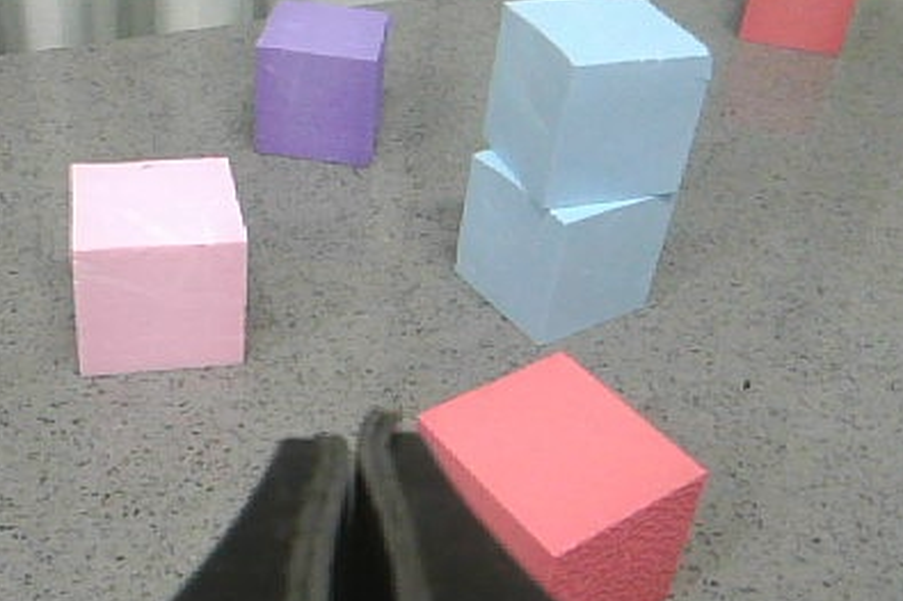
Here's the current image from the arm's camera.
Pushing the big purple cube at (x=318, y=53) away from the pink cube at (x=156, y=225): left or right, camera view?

Right.

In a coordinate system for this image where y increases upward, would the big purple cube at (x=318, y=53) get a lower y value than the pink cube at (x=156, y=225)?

No.

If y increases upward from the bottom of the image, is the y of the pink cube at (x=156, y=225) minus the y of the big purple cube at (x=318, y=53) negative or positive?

Negative.

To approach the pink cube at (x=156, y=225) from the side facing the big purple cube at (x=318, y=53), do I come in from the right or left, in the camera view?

Right.

